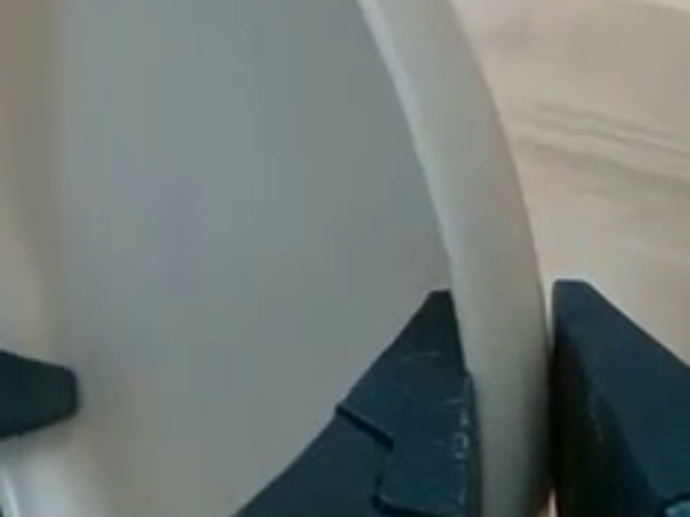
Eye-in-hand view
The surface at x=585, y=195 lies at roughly 36.8 centimeters from the camera.
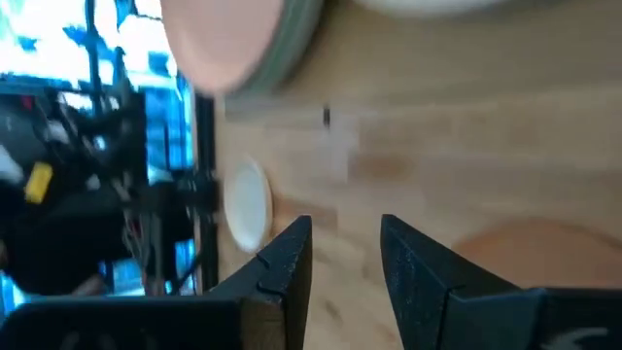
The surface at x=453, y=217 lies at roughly 30.9 centimeters from the camera.
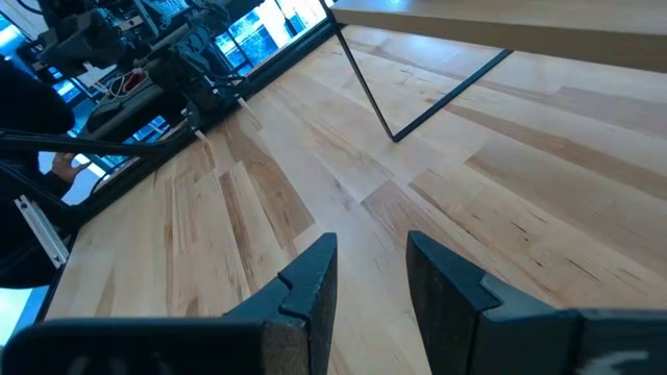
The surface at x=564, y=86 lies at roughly 29.8 centimeters from the camera.
